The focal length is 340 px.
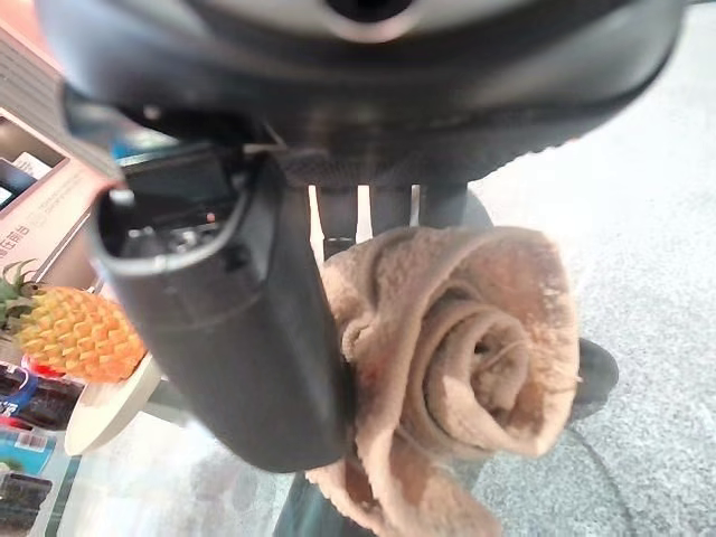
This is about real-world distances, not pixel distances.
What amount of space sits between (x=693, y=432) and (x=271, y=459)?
1.510ft

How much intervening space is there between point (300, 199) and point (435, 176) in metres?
0.031

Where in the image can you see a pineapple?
(73, 330)

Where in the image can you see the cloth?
(470, 346)

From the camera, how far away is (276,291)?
5.9 centimetres

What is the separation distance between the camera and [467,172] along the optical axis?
0.249 feet

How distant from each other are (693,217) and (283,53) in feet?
2.014

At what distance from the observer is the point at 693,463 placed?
0.324 metres

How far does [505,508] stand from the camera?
39.6 centimetres

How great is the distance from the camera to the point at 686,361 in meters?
0.369

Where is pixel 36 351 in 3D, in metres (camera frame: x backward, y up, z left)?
(-0.335, -0.074, 0.321)

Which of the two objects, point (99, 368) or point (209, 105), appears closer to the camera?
point (209, 105)

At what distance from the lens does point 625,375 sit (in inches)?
15.58

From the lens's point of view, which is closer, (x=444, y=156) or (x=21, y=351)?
(x=444, y=156)

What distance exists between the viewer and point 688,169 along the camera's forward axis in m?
0.485

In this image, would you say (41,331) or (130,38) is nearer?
(130,38)

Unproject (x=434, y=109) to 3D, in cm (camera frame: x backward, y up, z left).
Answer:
(-5.2, 2.6, -1.2)

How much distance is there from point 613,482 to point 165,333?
47.4cm

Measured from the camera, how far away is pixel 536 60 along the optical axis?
1.79 inches
